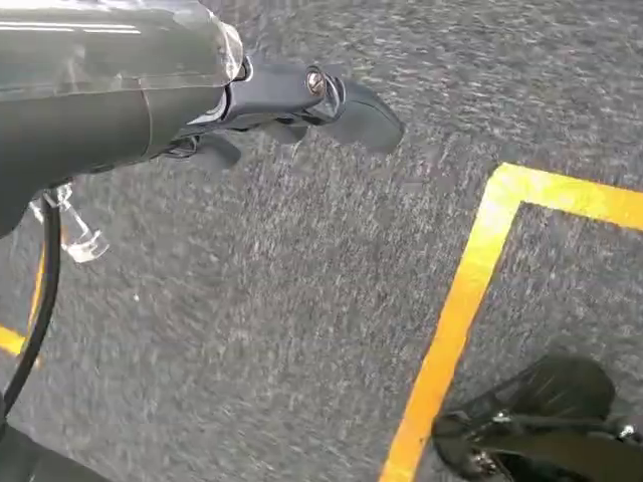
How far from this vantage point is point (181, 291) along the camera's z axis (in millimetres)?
526

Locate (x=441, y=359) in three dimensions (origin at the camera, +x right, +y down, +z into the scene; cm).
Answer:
(11.9, 11.9, 43.9)

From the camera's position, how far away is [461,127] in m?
0.45

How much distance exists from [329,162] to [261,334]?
0.21 meters

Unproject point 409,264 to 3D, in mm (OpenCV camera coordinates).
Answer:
(90, 24, 452)

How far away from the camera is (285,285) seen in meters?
0.49

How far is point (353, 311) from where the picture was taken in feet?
1.53

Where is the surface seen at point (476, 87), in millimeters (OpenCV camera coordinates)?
(155, -154, 443)

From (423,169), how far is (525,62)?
139 millimetres

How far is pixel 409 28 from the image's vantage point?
0.46 metres

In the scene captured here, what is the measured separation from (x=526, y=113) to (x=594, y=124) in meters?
0.06

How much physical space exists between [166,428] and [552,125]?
54.8 cm

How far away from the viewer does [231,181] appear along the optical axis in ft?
1.69

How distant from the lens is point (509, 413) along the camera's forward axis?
1.305ft

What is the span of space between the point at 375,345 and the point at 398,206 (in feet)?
0.49

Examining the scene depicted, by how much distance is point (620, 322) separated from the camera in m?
0.40

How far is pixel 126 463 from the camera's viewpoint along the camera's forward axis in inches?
21.25

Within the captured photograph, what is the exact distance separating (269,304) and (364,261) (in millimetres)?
120
